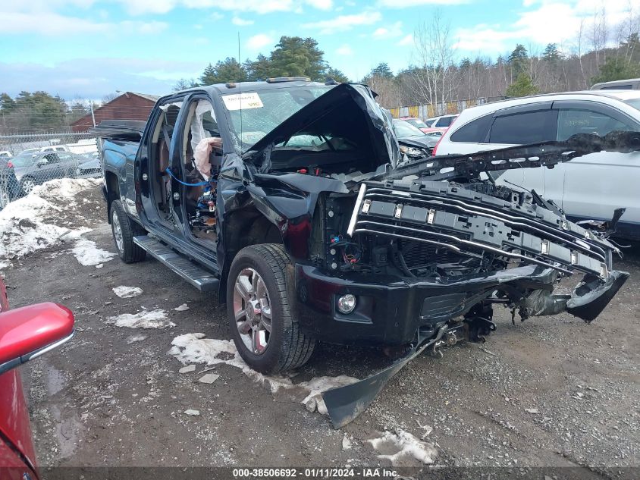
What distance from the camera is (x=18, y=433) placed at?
64.3 inches

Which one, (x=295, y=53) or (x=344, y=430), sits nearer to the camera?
(x=344, y=430)

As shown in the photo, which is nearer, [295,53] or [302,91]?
[302,91]

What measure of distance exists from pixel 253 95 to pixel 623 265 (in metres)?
4.44

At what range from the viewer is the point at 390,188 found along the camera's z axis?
271cm

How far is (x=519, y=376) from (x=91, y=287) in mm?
4809

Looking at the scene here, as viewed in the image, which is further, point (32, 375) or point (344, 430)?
point (32, 375)

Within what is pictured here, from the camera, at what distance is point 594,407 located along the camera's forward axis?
2996mm

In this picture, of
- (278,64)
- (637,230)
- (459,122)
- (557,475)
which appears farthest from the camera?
(278,64)

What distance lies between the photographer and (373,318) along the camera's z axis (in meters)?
2.79

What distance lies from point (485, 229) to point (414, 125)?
1790 cm

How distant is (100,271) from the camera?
6.49 m

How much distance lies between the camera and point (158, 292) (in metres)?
5.49

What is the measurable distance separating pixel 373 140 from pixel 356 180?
1038 millimetres

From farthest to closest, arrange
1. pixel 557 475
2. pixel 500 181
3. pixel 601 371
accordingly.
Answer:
pixel 500 181, pixel 601 371, pixel 557 475

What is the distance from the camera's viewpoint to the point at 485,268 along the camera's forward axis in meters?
3.07

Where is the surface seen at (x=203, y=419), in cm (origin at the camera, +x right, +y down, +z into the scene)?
(-72, 111, 302)

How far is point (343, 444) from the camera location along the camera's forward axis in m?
2.72

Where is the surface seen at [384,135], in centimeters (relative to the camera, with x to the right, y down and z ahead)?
(50, -81, 379)

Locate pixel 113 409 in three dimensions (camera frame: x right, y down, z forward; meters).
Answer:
(-1.35, 1.11, 3.20)

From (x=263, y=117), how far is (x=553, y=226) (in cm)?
246

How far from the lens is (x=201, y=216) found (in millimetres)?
5186

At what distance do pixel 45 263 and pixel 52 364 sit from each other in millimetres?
3859
